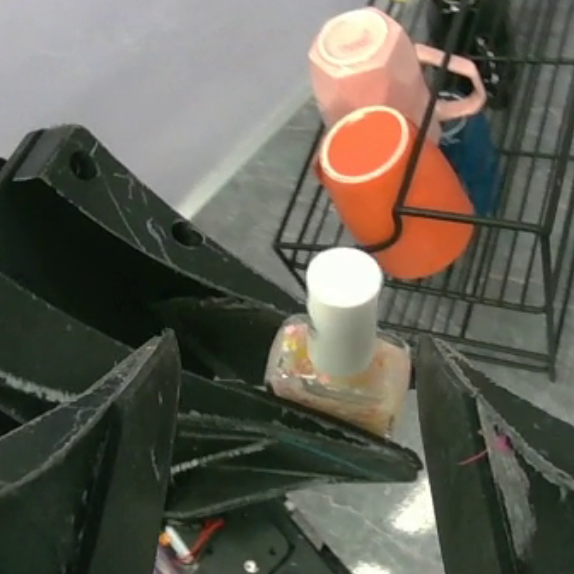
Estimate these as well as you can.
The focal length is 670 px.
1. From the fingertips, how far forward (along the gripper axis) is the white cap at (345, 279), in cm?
0.7
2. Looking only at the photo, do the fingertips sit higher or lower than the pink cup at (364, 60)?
lower
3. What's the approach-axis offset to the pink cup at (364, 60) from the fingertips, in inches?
11.6
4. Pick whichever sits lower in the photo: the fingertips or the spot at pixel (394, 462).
the spot at pixel (394, 462)
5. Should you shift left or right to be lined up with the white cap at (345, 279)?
right
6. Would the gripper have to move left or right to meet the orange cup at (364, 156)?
right
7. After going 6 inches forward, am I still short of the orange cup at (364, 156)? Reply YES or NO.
YES
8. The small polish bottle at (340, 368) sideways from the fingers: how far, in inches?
right by 0.4
